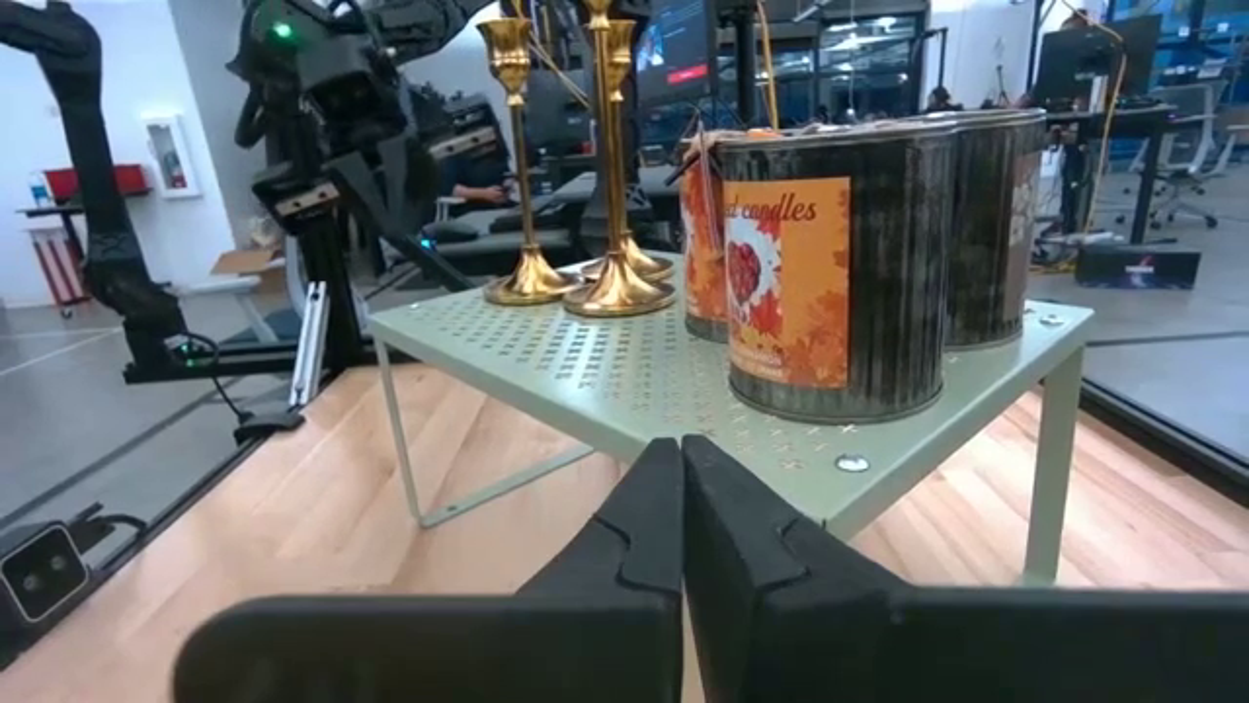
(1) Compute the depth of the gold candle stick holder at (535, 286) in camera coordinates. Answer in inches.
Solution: 15.5in.
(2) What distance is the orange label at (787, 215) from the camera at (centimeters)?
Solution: 17.1cm.
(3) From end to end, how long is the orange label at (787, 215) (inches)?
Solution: 2.3in.
